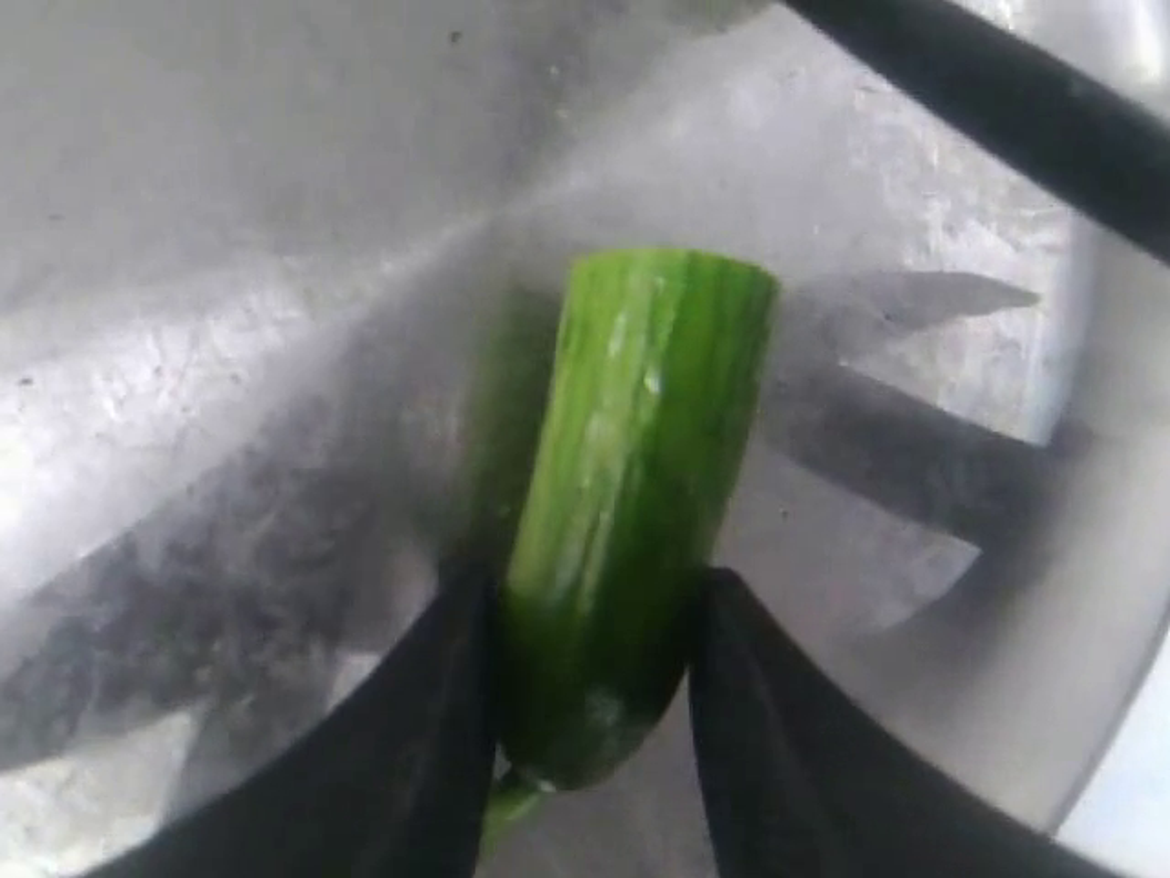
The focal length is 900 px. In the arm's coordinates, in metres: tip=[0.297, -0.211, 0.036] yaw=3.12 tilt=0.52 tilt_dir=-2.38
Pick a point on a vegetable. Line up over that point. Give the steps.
Vegetable: at (631, 513)
Going straight down, the gripper lands at: (594, 638)
Error right in the image ≈ -0.004 m
Error up in the image ≈ 0.019 m
Image right, in the arm's axes = (cos(yaw), sin(yaw)) = (cos(3.12), sin(3.12)) = (-1.000, 0.022)
Image up, in the arm's axes = (-sin(yaw), cos(yaw)) = (-0.022, -1.000)
Move = error right · image right + error up · image up = -0.004 · (-1.000, 0.022) + 0.019 · (-0.022, -1.000) = (0.004, -0.019) m
New position = tip + move = (0.297, -0.211) + (0.004, -0.019) = (0.301, -0.230) m
Distance to move = √(0.004² + (-0.019)²) = 0.019 m
Already lined up (within 0.02 m)? 0.019 < 0.02, so yes
